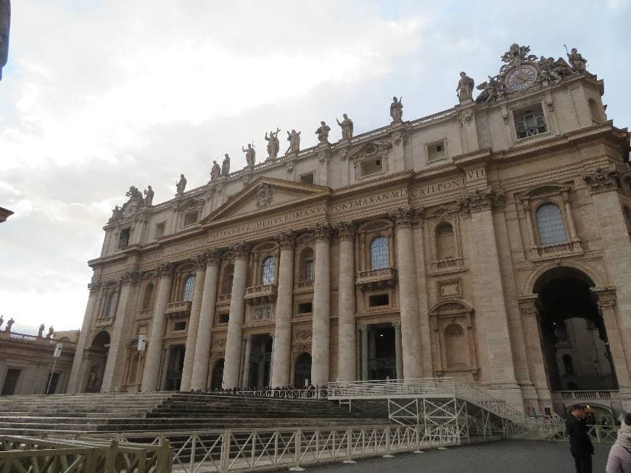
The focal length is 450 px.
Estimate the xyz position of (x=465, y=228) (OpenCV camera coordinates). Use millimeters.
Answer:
(9509, -530, 28406)

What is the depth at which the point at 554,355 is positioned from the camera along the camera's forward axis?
31.4m

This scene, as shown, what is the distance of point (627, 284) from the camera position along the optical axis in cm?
2261

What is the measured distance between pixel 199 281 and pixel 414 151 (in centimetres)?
2044

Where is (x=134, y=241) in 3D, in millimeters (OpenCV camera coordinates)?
(-18542, 483, 45844)

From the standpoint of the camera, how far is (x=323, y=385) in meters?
27.9

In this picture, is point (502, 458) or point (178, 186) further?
point (178, 186)

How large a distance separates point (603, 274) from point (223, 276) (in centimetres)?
2696

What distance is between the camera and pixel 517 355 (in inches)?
965

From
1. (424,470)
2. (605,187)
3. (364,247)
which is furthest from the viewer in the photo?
(364,247)

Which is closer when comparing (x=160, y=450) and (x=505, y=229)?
(x=160, y=450)

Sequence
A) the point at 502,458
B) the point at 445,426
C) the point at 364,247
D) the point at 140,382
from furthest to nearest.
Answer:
1. the point at 140,382
2. the point at 364,247
3. the point at 445,426
4. the point at 502,458

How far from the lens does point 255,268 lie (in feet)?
117

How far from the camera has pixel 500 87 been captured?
102 feet

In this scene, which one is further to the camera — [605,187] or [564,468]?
[605,187]

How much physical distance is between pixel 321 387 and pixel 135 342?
72.2ft

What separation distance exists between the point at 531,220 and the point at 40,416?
2641 centimetres

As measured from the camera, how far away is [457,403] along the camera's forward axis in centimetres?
1981

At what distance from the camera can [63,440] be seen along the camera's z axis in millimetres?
7152

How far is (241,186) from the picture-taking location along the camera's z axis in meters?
40.0

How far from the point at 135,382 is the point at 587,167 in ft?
124

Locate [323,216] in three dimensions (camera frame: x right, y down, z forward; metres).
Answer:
(0.56, -1.47, 32.94)

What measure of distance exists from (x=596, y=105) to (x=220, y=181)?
2982 cm
